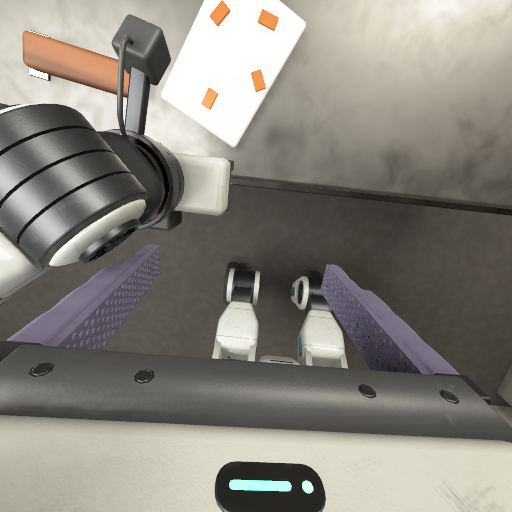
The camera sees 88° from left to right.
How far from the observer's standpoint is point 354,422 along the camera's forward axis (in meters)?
0.062

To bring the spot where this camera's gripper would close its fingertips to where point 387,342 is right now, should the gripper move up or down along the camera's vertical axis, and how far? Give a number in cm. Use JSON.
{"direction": "down", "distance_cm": 2.9}

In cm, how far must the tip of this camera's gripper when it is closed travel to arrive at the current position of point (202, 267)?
119.9

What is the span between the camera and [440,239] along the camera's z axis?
4.244ft

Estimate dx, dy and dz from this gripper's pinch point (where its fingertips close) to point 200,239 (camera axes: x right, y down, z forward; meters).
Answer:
(-0.270, -0.093, 1.119)

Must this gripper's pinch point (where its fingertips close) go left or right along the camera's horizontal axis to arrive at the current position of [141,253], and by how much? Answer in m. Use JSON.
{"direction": "left", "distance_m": 0.067}

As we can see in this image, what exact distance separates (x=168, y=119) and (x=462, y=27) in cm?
45.7

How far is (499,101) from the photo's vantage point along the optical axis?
410 mm

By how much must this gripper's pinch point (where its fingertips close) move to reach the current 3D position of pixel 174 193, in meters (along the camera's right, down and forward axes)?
(-0.050, -0.056, -0.016)

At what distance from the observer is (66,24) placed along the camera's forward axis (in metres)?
0.394

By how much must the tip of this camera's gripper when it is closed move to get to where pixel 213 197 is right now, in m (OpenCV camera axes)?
(-0.026, -0.060, 0.014)

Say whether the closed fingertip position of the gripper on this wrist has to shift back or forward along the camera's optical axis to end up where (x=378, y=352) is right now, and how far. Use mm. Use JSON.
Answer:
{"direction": "back", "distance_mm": 81}

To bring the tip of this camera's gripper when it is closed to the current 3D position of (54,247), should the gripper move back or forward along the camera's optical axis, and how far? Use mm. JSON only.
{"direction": "back", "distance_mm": 94}

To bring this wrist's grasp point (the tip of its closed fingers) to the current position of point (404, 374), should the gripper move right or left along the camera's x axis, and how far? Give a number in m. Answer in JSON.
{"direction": "right", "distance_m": 0.054}

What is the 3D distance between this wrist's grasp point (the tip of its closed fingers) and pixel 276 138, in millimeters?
309

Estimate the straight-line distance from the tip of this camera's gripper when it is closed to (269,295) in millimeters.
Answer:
1228

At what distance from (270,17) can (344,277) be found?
39.8 centimetres

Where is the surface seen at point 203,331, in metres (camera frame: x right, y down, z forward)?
(-0.298, 0.429, 1.501)

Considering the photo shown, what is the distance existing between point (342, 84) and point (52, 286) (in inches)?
65.62

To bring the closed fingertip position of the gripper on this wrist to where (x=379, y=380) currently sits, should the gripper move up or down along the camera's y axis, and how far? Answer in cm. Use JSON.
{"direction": "down", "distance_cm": 2.5}
